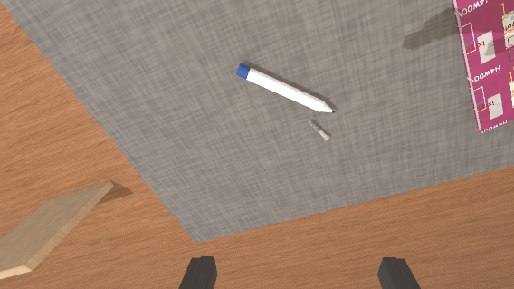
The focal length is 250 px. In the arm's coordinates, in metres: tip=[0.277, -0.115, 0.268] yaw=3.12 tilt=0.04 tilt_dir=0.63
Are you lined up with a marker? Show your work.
Marker: at (282, 89)
Spot straight below the gripper: (293, 98)
Error right in the picture ≈ -0.015 m
Error up in the picture ≈ 0.014 m
Picture right, in the arm's axes = (cos(yaw), sin(yaw)) = (cos(3.12), sin(3.12)) = (-1.000, 0.022)
Picture up, in the arm's axes = (-sin(yaw), cos(yaw)) = (-0.022, -1.000)
Move = error right × picture right + error up × picture up = -0.015 × (-1.000, 0.022) + 0.014 × (-0.022, -1.000) = (0.015, -0.014) m
Goal = tip + move = (0.277, -0.115) + (0.015, -0.014) = (0.292, -0.129) m
Distance to move = √(0.015² + (-0.014)²) = 0.021 m
Lined up (within 0.02 m)? 0.021 ≥ 0.02, so no
